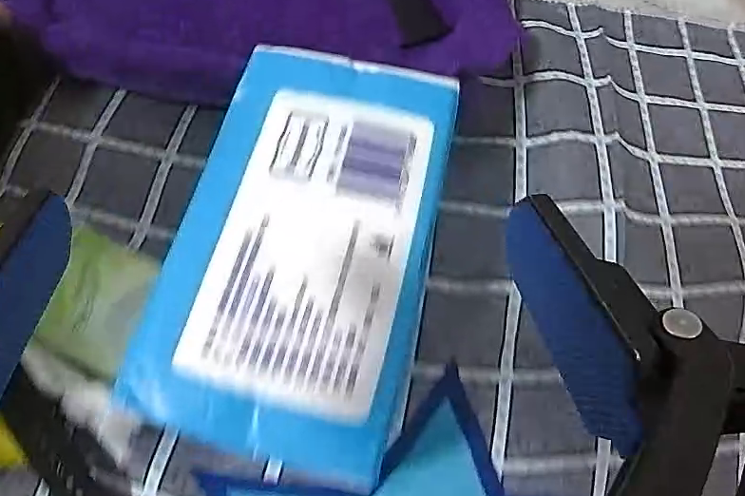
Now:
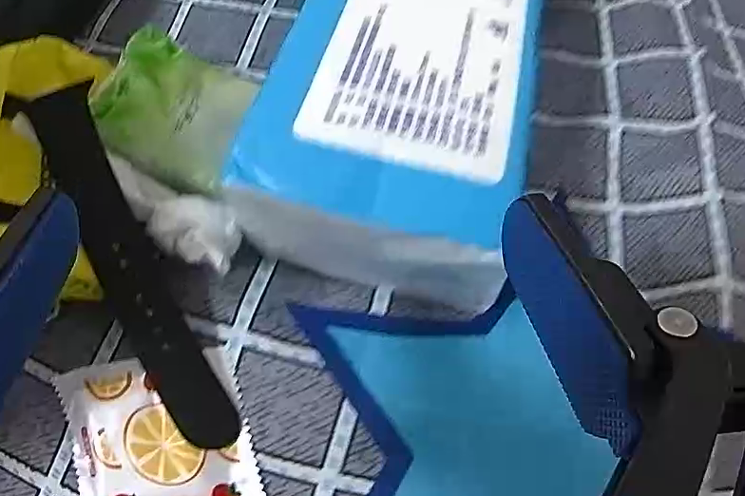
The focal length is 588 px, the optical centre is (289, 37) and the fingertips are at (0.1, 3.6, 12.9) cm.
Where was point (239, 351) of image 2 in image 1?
out of view
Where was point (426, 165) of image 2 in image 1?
[295, 408]
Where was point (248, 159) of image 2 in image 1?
[135, 384]
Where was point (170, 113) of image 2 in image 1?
[69, 310]
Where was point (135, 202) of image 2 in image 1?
[45, 388]
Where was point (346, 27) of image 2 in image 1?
[228, 240]
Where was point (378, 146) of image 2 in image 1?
[251, 388]
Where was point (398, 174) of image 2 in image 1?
[269, 414]
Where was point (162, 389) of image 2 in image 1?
out of view
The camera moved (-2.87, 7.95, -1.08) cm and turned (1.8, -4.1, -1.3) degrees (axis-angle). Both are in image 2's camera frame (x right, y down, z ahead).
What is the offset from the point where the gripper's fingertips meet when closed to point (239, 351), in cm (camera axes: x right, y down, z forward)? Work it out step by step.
Match in image 1: out of view, so can't triangulate
Depth by eye ~ 17.6 cm
Right of the camera ~ -1.7 cm
Down from the camera ~ 10.5 cm
Offset = (right, down, depth) - fingertips = (-1.7, 10.5, 17.6) - (0.1, 3.6, 12.9) = (-1.8, 6.9, 4.7) cm
Is that point where the fingertips would close? no
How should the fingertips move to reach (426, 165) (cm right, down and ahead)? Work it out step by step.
Match in image 1: (295, 408)
Lens distortion: too large to triangulate
Depth by eye ~ 16.1 cm
Right of the camera ~ 3.9 cm
Down from the camera ~ 3.6 cm
Offset = (right, down, depth) - fingertips = (3.9, 3.6, 16.1) - (0.1, 3.6, 12.9) = (3.8, 0.0, 3.2) cm
Is that point where the fingertips would close? no
